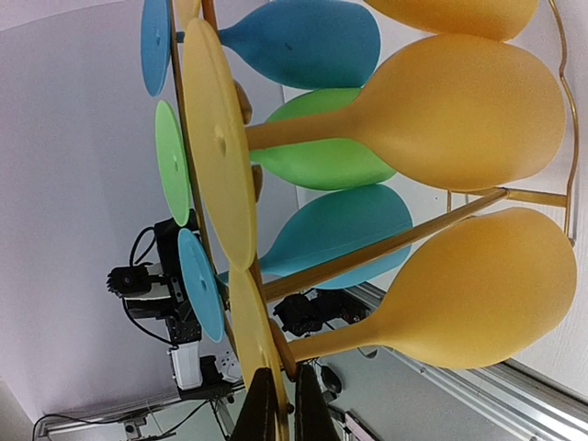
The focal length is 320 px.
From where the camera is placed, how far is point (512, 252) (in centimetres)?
10.8

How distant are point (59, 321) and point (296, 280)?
30.65 inches

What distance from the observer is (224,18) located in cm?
67.8

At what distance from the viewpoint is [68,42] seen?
1.746ft

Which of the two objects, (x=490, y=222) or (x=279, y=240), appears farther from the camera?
(x=279, y=240)

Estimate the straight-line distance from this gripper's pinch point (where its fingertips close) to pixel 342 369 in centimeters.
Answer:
81.6

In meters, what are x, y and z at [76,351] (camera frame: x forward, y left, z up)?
(0.658, 0.557, -0.345)

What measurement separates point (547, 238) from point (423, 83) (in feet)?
0.293

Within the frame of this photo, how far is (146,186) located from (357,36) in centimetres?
61.4

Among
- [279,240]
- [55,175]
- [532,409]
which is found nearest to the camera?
[279,240]

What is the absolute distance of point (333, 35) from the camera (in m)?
0.195

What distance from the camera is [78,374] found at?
66.4cm

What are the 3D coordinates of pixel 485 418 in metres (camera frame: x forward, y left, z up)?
(0.364, -0.314, -0.313)

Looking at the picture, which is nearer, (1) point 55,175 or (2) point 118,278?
(2) point 118,278

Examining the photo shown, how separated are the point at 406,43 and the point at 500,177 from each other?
37.0 cm

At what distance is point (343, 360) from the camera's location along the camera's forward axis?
0.793 meters

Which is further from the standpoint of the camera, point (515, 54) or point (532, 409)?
point (532, 409)

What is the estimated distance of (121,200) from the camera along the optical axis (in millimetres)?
662

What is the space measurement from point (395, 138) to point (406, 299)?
6.0 centimetres

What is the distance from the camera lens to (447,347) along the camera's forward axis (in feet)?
0.357

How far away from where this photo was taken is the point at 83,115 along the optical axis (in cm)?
58.8

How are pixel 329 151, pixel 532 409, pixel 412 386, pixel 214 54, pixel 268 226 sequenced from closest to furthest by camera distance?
pixel 214 54 → pixel 329 151 → pixel 532 409 → pixel 412 386 → pixel 268 226

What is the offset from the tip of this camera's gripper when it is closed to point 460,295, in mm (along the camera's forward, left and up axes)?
(14, -67, 23)

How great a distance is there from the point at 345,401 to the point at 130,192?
0.826 meters

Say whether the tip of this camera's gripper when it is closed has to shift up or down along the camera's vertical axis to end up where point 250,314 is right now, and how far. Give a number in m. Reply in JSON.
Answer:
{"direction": "up", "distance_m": 0.021}

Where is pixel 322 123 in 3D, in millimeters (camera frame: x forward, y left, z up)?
(98, -11, 31)

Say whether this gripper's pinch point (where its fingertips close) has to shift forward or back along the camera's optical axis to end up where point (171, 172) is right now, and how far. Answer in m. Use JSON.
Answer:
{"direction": "forward", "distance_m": 0.092}
